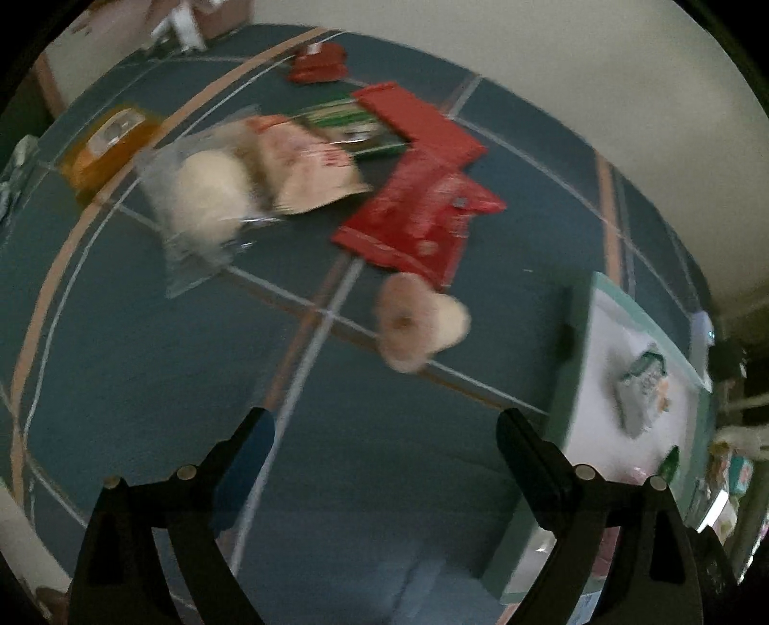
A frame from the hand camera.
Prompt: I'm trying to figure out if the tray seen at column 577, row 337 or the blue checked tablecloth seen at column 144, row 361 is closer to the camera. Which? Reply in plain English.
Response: Depth-wise, of the tray seen at column 577, row 337 and the blue checked tablecloth seen at column 144, row 361, the nearer is the blue checked tablecloth.

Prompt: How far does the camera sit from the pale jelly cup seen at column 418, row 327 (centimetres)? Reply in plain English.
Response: From the viewpoint of this photo, the pale jelly cup seen at column 418, row 327 is 12.8cm away.

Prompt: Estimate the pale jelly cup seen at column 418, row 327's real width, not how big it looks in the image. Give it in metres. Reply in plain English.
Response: The breadth of the pale jelly cup seen at column 418, row 327 is about 0.044m.

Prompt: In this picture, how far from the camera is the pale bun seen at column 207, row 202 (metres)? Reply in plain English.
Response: The z-distance from the camera to the pale bun seen at column 207, row 202 is 0.116m.

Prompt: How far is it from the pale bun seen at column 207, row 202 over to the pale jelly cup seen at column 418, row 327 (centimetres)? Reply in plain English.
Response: The distance of the pale bun seen at column 207, row 202 from the pale jelly cup seen at column 418, row 327 is about 12.0cm.

